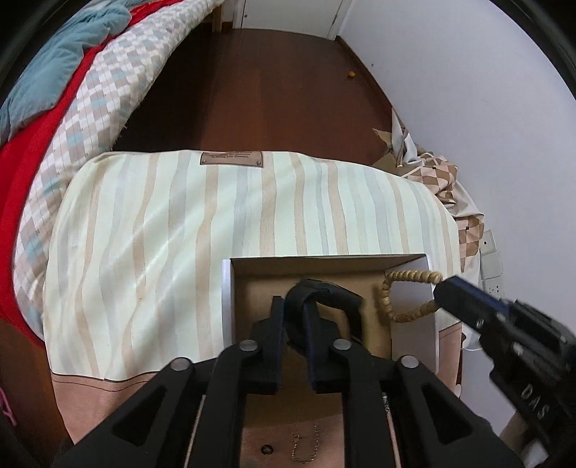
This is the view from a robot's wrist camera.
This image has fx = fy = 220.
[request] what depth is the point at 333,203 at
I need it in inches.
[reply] It's 10 inches away.
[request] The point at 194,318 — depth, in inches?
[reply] Maybe 7 inches.
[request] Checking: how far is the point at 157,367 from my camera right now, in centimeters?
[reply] Somewhere near 16 centimeters.
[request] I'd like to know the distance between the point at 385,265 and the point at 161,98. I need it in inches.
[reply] The distance is about 47 inches.
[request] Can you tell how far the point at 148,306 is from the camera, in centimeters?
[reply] Approximately 16 centimeters.
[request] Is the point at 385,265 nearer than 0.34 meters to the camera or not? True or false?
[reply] True.
